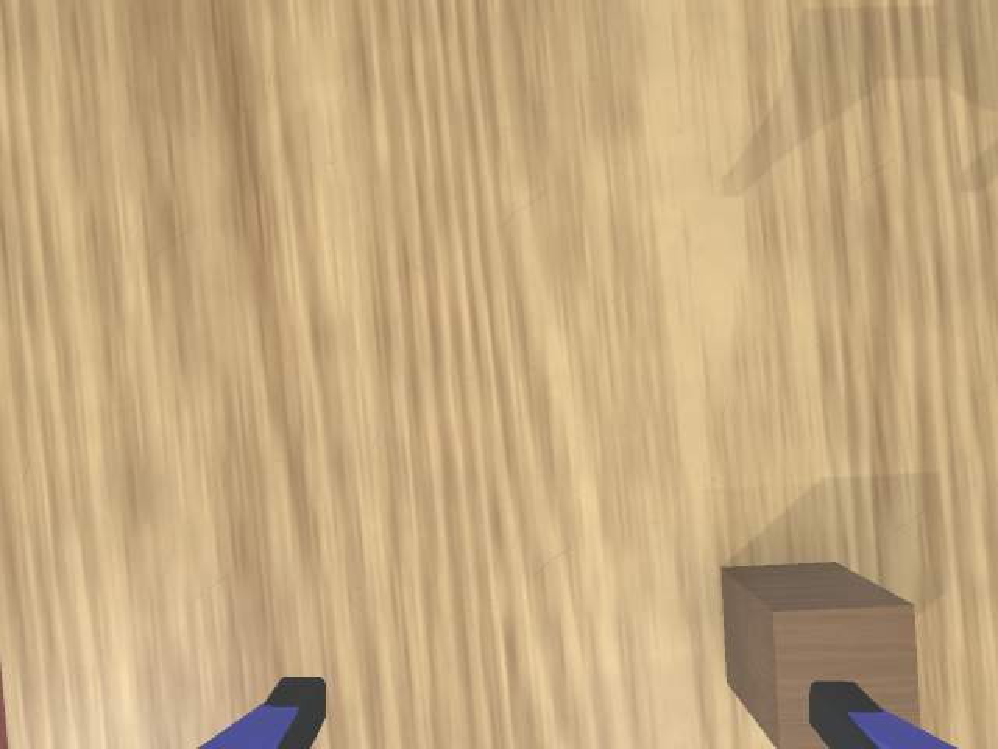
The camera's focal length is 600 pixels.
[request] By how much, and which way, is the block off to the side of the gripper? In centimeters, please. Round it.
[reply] 11 centimetres right
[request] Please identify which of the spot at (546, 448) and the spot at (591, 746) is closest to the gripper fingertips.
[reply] the spot at (546, 448)
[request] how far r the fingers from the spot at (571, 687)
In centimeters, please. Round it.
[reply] 20 centimetres
